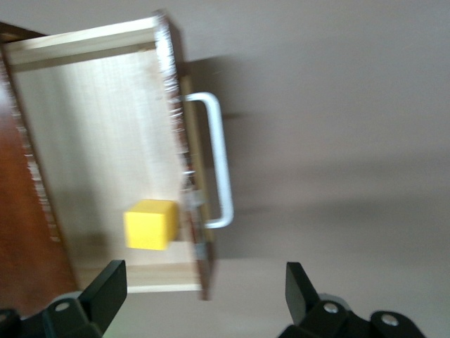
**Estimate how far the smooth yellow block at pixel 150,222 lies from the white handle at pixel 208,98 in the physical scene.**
around 16.5 cm

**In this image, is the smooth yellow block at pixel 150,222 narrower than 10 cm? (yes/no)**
yes

